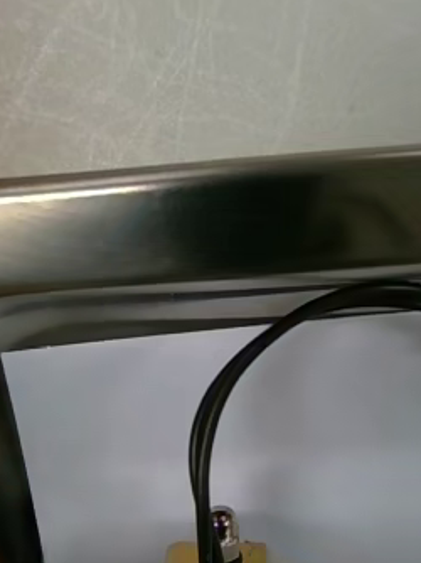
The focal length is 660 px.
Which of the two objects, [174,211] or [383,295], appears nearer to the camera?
[174,211]

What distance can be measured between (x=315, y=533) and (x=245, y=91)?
71 mm

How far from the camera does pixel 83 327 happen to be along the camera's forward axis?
10.0cm

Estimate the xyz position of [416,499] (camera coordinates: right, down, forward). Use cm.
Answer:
(3.4, 3.6, 10.6)

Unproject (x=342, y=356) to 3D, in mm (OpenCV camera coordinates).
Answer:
(20, 12, 101)

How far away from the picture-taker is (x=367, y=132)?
0.097m

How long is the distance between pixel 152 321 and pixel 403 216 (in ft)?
0.147

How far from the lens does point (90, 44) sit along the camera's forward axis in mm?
95

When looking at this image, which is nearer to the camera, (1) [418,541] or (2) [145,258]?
(2) [145,258]

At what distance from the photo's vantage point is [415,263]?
69 millimetres

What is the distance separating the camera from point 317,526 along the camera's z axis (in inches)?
4.20

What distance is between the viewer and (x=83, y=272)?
0.228 ft

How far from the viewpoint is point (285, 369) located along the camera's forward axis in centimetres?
10.2

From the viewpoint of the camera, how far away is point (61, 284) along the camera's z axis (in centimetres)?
7.0

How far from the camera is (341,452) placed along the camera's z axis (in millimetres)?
104

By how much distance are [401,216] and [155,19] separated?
0.048m

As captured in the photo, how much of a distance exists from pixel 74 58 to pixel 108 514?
0.070 metres

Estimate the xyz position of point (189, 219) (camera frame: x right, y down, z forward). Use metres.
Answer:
(-0.002, -0.006, 0.068)

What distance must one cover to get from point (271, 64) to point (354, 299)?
35 mm
